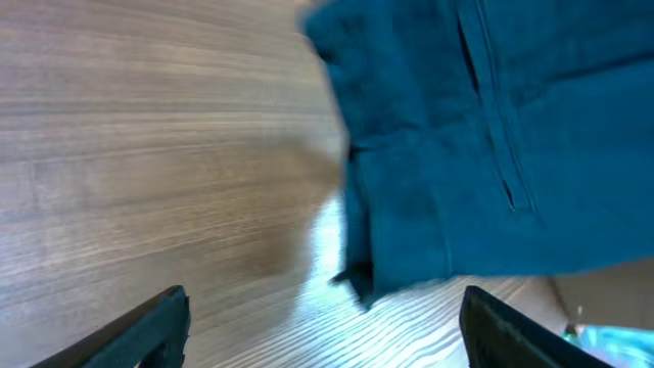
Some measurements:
Operator: does the spot at pixel (255, 93) sit closer to the lens than the spot at pixel (188, 244) does
Format: JSON
Robot: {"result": false}
Operator: Please tell me the depth of the spot at pixel (432, 326) as seen from the camera. Use centimetres. Roughly is fine. Format: JSON
Robot: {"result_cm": 52}
Operator: Depth check: which is nearer the camera, the spot at pixel (159, 103) or the spot at pixel (294, 112)? Format: JSON
Robot: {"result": "spot at pixel (159, 103)"}
Operator: Please tell me the depth of the spot at pixel (189, 195) as seen from the camera. Use centimetres. Roughly is fine. Format: JSON
Robot: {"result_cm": 37}
